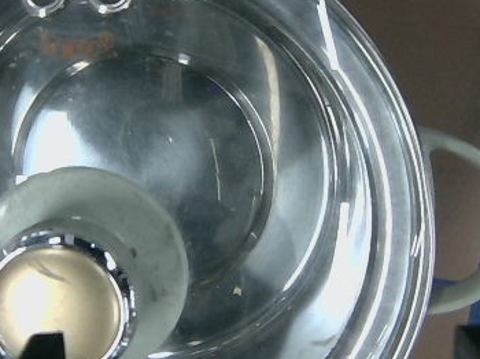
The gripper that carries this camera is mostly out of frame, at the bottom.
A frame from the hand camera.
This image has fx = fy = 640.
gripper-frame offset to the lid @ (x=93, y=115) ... 0.07 metres to the left, 0.04 metres up, 0.16 metres forward
